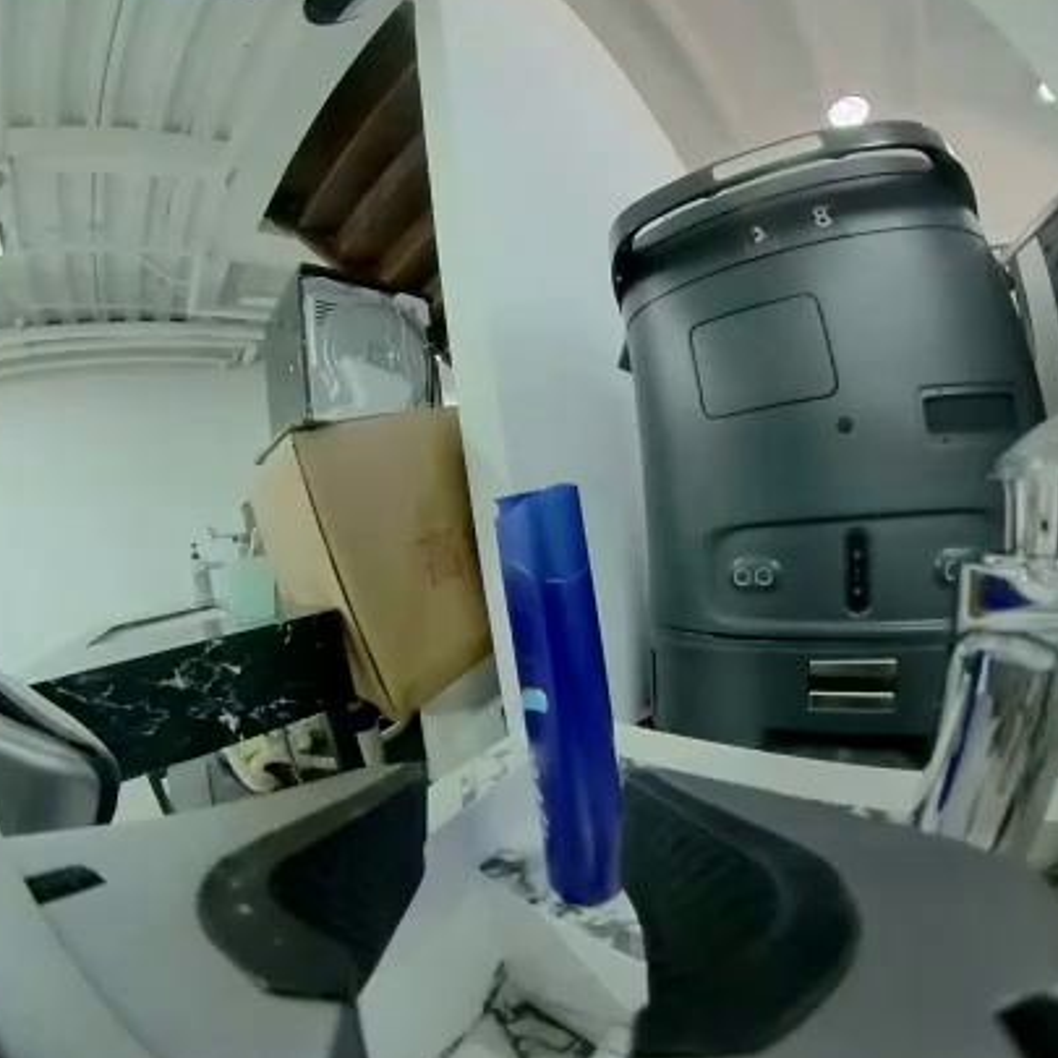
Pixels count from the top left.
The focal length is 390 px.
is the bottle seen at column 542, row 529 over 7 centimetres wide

no

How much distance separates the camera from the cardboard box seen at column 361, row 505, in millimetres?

It's 545 millimetres away.

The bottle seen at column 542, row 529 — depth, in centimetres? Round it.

I'd say 13 centimetres.

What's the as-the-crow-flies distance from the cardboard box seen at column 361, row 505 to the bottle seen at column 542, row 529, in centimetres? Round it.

49 centimetres or so.

